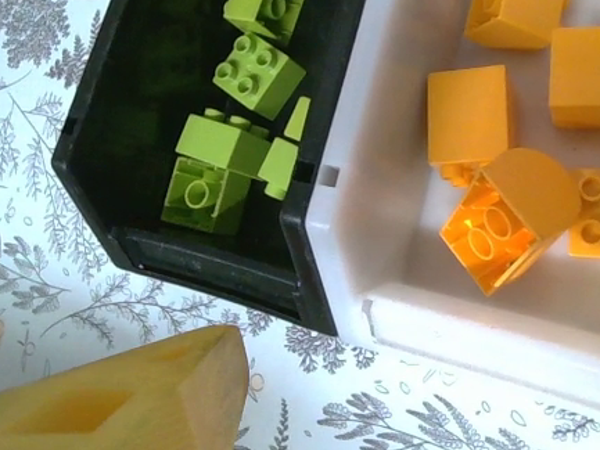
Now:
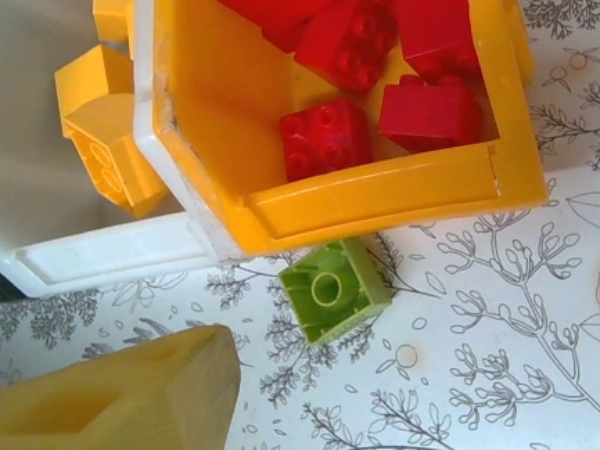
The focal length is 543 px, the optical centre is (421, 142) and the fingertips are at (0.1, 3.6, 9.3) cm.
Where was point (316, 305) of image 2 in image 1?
out of view
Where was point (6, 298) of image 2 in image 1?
[309, 323]
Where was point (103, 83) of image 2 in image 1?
[501, 124]
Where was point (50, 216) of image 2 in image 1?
[384, 255]
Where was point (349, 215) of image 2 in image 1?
out of view
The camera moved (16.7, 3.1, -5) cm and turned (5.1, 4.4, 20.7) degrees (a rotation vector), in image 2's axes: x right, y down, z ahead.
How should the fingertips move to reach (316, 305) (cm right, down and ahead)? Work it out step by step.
Match in image 1: out of view, so can't triangulate
Depth by eye ≈ 21.7 cm
Right of the camera = (x - centre x) · depth / focal length = (316 - 421) · 21.7 / 543 = -4.2 cm
Down from the camera = (y - centre y) · depth / focal length = (305 - 142) · 21.7 / 543 = 6.5 cm
Offset = (right, down, depth) - fingertips = (-4.2, 6.5, 21.7) - (0.1, 3.6, 9.3) = (-4.3, 2.9, 12.4) cm
Between the fingers? no
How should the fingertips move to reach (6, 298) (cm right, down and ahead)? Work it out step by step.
Match in image 1: (309, 323)
Lens distortion: small
With the camera's turn undone = (309, 323) rotated by (-5.1, -4.4, -20.7) degrees = (345, 418)
Disparity in x = 345 - 6 = 339 px
Pixels from centre = 345 - 421 = -76 px
Depth = (focal length · move right - pixels from centre · move ahead) / disparity = (543 · 16.7 - (-76) · (-5)) / 339 = (9068.1 - 380) / 339 = 8688.1 / 339 = 25.6 cm
Right of the camera ≈ -19.9 cm
Down from the camera ≈ 7.5 cm
Offset = (right, down, depth) - fingertips = (-19.9, 7.5, 25.6) - (0.1, 3.6, 9.3) = (-20.0, 3.9, 16.3) cm
Between the fingers? no
